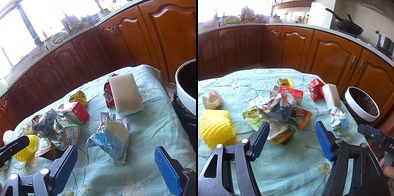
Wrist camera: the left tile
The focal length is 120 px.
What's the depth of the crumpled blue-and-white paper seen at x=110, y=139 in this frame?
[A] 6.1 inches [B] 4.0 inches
[A]
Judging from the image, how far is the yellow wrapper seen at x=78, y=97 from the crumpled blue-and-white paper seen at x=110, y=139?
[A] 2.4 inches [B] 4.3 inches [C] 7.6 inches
[C]
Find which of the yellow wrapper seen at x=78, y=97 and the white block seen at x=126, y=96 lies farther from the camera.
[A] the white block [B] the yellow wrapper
[B]
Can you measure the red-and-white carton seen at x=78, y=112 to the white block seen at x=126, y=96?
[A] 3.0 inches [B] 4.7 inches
[B]
